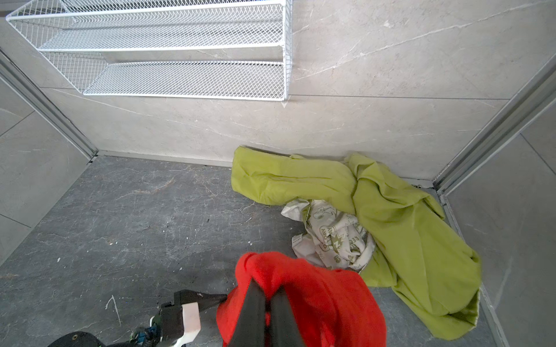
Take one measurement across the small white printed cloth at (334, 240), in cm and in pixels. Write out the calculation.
Real span ≈ 22.0 cm
Edge pixels: (281, 214), (371, 258)
Apparent span = √((371 − 281)² + (258 − 214)²) = 100 px
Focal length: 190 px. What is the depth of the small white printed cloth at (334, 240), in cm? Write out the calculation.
Distance = focal length × real span ÷ apparent span = 190 × 22.0 ÷ 100 = 41.8 cm
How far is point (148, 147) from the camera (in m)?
0.69
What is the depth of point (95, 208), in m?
0.58
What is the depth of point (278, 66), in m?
0.38
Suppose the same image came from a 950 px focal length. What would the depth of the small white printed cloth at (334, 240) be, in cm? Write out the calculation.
Distance = focal length × real span ÷ apparent span = 950 × 22.0 ÷ 100 = 209.0 cm
